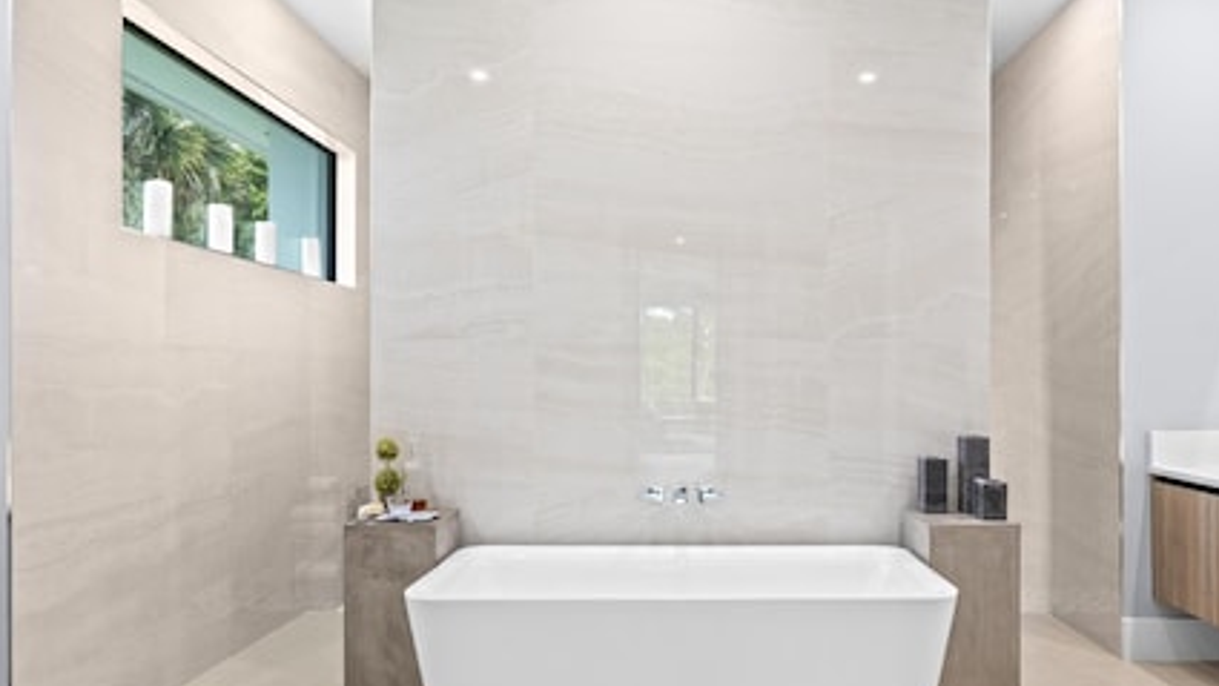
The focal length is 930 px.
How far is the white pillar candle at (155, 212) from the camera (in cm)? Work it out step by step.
Edge pixels: (157, 178), (157, 237)
Real size ~ 21.6 cm
Apparent size = 237 - 178 = 59 px
Distance = focal length * real size / apparent size = 930 * 21.6 / 59 = 340.5 cm
